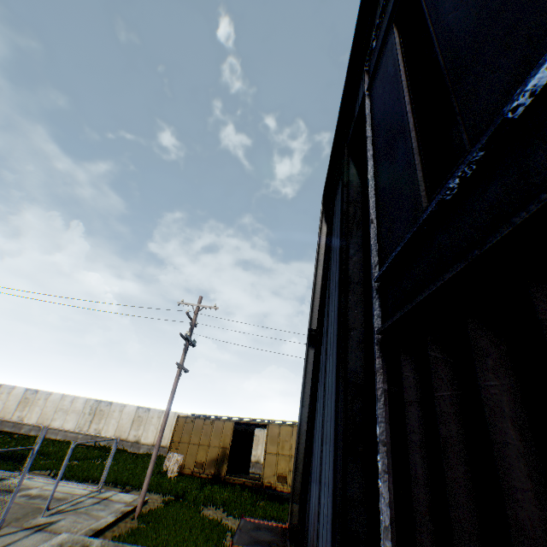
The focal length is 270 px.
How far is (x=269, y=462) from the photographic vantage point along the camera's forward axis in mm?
16734

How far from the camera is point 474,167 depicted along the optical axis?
1930mm

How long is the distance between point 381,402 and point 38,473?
2030cm

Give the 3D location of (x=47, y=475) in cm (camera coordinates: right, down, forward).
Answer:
(-1192, 1066, 1442)

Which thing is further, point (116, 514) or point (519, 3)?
point (116, 514)

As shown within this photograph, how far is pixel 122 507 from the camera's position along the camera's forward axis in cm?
1124

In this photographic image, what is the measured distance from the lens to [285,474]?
52.5ft

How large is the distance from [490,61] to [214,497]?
18.3 meters

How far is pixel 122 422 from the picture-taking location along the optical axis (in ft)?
83.3

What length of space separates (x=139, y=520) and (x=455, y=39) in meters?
15.7

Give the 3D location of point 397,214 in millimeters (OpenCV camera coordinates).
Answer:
(1466, -705, 3246)

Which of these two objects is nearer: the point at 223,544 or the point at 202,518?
the point at 223,544

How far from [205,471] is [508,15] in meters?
22.6

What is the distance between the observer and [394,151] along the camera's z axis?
11.9ft

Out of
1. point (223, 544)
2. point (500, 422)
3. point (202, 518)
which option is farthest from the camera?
point (202, 518)

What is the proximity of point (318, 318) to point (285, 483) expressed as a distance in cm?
1282

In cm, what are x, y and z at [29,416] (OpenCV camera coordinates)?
(-2263, 1327, 2536)

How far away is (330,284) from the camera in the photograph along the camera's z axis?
8.05m

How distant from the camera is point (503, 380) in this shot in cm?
148

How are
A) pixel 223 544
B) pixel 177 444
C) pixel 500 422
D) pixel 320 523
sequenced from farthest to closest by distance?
pixel 177 444 → pixel 223 544 → pixel 320 523 → pixel 500 422

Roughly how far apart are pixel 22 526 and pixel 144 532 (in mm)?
3591

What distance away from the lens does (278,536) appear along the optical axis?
6.05 m

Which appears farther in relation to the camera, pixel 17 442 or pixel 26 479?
pixel 17 442
